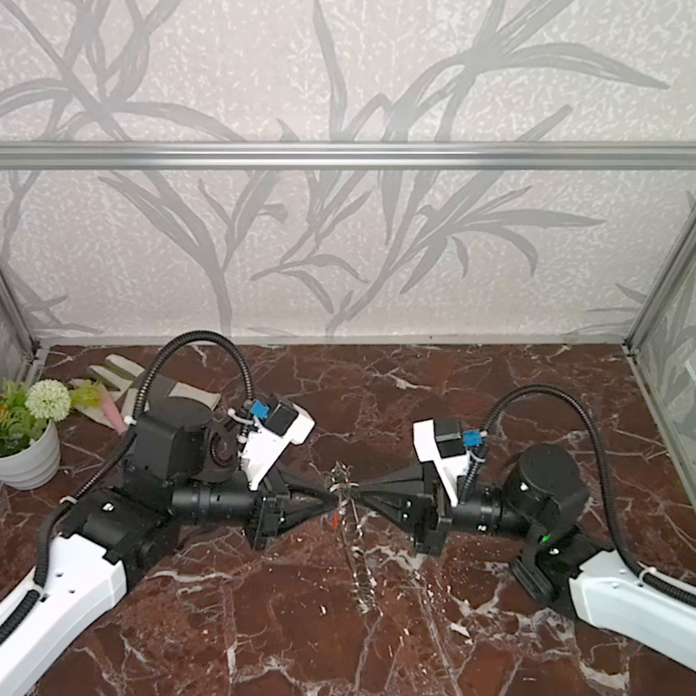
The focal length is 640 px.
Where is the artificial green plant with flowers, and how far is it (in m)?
(1, 417), 0.884 m
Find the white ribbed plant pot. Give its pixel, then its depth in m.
(33, 467), 0.978 m
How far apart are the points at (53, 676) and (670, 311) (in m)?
1.188
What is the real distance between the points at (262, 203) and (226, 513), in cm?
61.2
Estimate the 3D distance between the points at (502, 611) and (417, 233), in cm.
63.1
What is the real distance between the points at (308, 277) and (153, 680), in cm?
71.2
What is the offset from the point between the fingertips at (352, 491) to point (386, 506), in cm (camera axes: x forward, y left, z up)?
0.4, -3.8, -1.7
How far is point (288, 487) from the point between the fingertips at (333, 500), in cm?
6.9
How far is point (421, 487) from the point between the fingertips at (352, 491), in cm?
7.8
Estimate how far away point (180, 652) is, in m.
0.866
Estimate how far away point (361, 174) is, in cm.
102.7
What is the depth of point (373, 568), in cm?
94.6
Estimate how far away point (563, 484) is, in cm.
60.6
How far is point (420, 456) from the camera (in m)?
0.633
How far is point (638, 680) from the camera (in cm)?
84.3
